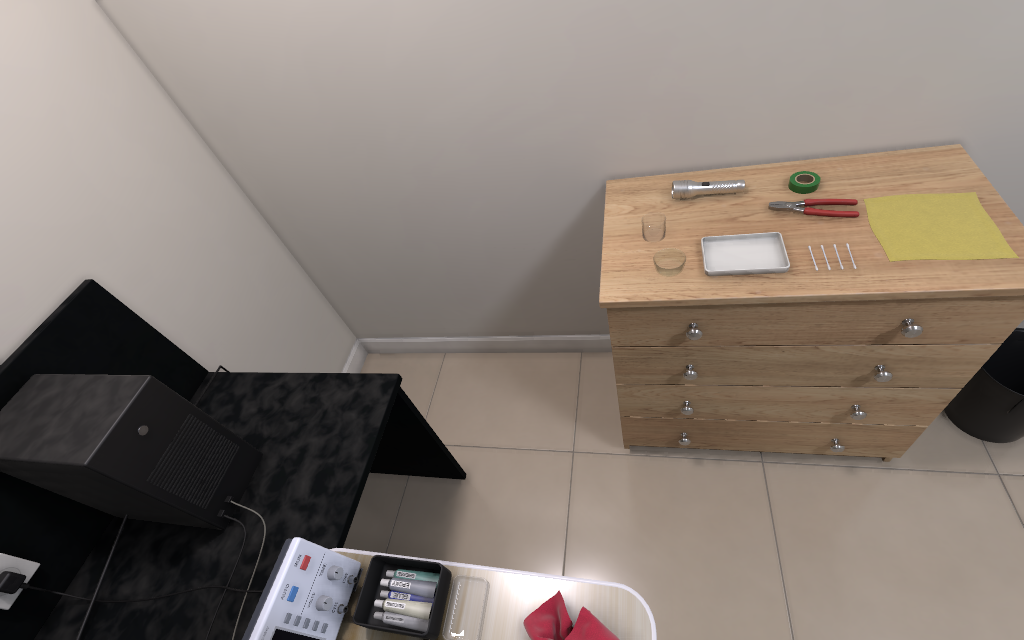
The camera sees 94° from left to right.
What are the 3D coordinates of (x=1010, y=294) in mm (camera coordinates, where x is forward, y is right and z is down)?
(846, 887, -45)

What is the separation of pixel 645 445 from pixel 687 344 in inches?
22.09

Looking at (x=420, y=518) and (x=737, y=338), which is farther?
(x=420, y=518)

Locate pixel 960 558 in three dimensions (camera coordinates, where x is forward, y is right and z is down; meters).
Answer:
(1.244, 1.174, 0.624)

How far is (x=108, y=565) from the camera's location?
1026 millimetres

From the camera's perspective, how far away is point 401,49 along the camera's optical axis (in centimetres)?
113.0

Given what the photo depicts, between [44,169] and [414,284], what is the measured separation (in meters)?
1.018

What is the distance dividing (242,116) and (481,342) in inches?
44.52

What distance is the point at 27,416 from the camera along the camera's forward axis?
901 mm

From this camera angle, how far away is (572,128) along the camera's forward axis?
1.215m

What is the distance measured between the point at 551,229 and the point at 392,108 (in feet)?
1.858

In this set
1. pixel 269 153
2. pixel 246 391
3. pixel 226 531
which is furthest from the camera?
pixel 269 153

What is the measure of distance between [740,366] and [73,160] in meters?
1.643

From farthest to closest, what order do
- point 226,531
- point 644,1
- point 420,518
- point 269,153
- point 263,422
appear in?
point 420,518
point 269,153
point 263,422
point 226,531
point 644,1

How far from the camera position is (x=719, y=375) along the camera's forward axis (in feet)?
3.907

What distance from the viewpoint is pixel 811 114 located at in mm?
1097

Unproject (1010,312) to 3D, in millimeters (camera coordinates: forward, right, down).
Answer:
(892, 935, -14)

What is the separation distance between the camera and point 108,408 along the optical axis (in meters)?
0.863

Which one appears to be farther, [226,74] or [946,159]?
[226,74]

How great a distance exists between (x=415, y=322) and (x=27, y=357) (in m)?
1.169

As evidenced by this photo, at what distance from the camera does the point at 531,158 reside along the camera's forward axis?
1.301m

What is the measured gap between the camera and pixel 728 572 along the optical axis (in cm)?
134.2

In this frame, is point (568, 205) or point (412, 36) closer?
point (412, 36)
